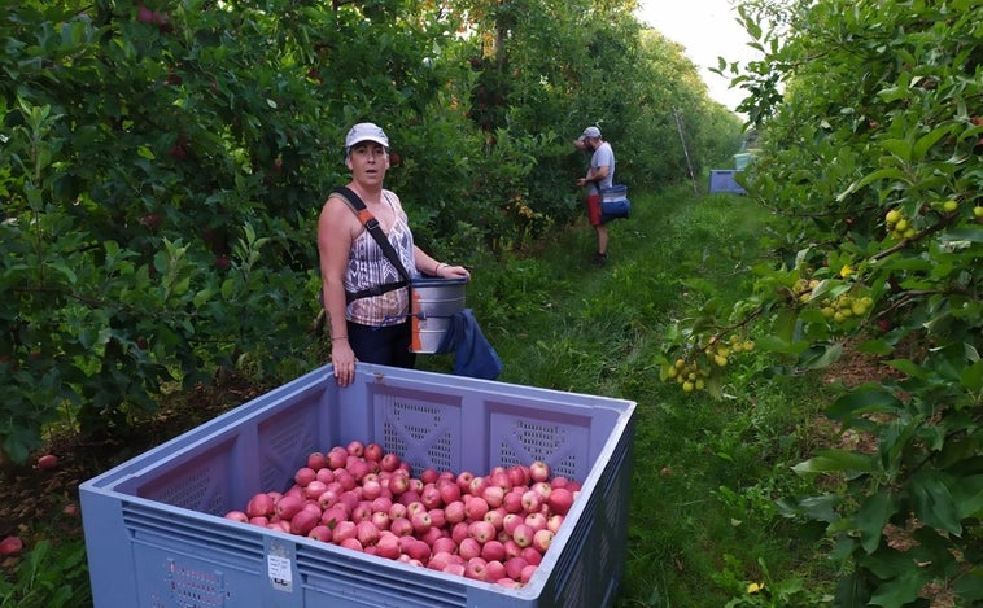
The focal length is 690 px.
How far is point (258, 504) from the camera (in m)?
2.318
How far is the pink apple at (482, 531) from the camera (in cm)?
225.0
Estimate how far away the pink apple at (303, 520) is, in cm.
225.3
